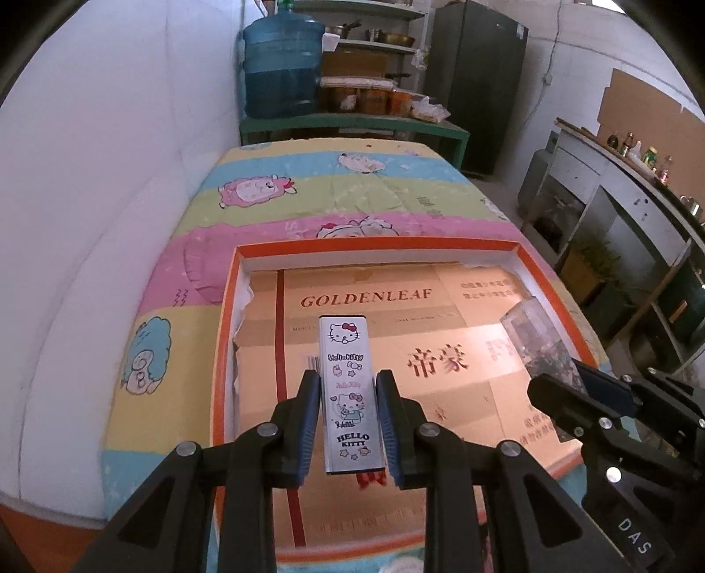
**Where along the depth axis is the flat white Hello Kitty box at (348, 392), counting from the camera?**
11.5 cm.

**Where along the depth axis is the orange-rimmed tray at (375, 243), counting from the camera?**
23.8 cm.

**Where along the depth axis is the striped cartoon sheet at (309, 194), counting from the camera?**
34.3 cm.

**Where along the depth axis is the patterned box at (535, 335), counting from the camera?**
11.1 cm.

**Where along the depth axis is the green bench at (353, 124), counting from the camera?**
72.9 cm.

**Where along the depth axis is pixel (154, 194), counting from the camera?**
24.3 cm.

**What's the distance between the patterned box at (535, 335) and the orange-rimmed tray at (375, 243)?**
16.1 cm.

